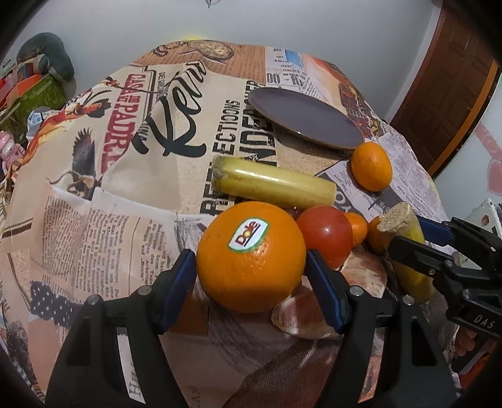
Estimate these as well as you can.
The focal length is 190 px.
**Set the gripper width for the stickered orange seen at x=251, y=256: how wide is it? Answer in a sentence.**
A gripper closing on the stickered orange seen at x=251, y=256 needs an opening of about 0.057 m.

**For this image, determine the depth of the stickered orange seen at x=251, y=256. Answer in a sentence.**
The stickered orange seen at x=251, y=256 is at a depth of 0.085 m.

